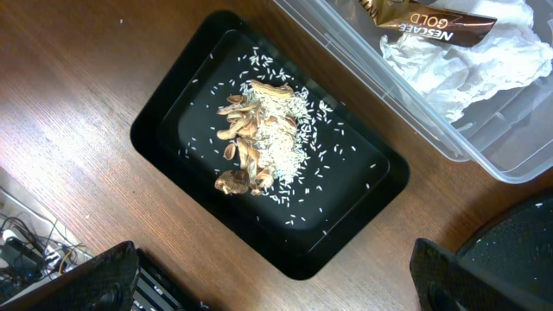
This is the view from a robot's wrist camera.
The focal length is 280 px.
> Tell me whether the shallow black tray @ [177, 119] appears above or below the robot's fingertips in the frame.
above
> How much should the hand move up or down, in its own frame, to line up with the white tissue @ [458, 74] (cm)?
up: 2.2 cm
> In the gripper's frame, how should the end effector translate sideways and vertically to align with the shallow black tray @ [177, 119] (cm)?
left: 12.3 cm / down: 4.0 cm
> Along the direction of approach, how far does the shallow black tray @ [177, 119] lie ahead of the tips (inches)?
10.3 in
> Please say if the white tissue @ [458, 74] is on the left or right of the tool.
right
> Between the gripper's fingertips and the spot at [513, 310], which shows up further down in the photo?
the spot at [513, 310]
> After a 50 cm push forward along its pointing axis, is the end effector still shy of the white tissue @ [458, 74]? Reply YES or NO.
NO
